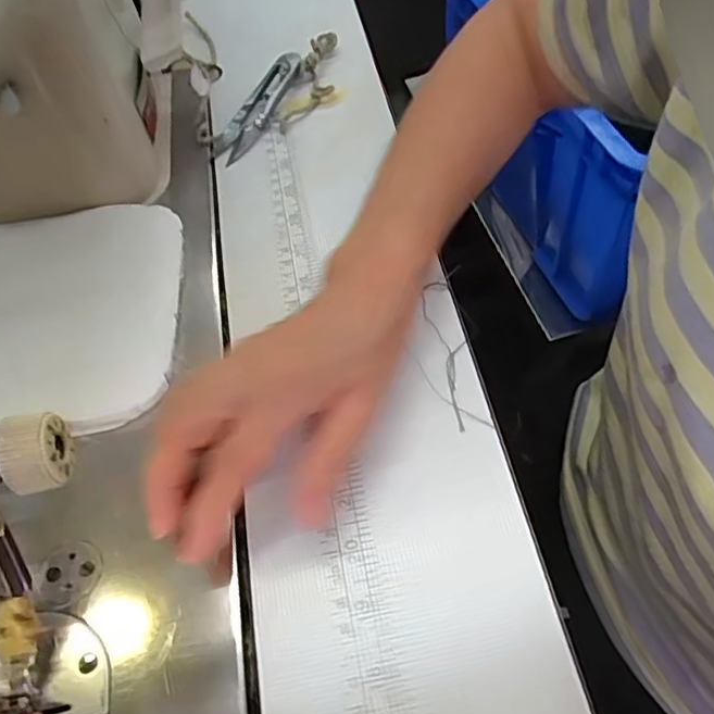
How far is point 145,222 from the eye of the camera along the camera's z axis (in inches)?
14.90

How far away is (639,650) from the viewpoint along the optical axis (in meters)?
0.347

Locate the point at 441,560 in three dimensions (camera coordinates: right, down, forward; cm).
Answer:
(3.5, 8.5, 26.5)

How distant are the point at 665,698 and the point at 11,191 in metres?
0.459

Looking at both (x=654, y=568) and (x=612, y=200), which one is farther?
(x=612, y=200)

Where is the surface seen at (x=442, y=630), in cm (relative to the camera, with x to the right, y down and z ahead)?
(3.4, 10.8, 24.7)

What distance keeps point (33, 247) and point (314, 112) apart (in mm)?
198

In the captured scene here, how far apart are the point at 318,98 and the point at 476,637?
35.6cm

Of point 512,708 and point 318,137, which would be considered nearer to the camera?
point 512,708

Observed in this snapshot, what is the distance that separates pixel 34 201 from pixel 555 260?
46.7cm

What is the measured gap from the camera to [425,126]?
0.342 m

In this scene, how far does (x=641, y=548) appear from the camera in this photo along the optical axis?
303mm

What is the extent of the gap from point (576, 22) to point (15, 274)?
314mm

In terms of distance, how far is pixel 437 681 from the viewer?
23.7 centimetres

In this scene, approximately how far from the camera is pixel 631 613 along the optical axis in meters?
0.339

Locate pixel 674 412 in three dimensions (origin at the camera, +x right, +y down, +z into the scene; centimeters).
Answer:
(12.3, 2.2, 24.5)

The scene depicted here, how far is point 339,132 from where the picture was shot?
0.434m

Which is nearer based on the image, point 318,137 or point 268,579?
point 268,579

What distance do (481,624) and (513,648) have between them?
1.4 centimetres

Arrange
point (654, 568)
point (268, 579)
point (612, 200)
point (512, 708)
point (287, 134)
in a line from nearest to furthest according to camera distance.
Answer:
point (512, 708) < point (268, 579) < point (654, 568) < point (287, 134) < point (612, 200)

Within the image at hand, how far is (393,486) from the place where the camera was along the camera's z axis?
0.284 meters

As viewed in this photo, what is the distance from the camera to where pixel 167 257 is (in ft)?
1.235

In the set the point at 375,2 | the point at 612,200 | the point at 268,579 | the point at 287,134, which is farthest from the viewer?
the point at 375,2
